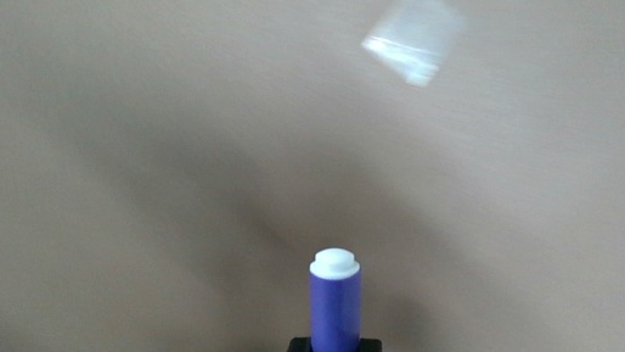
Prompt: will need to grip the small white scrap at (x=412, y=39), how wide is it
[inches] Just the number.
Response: 1.0

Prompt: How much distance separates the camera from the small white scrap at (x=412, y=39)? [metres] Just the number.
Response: 0.172

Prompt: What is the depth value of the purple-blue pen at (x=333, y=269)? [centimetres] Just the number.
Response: 14.1

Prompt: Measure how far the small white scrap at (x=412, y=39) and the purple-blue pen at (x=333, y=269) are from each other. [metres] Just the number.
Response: 0.089

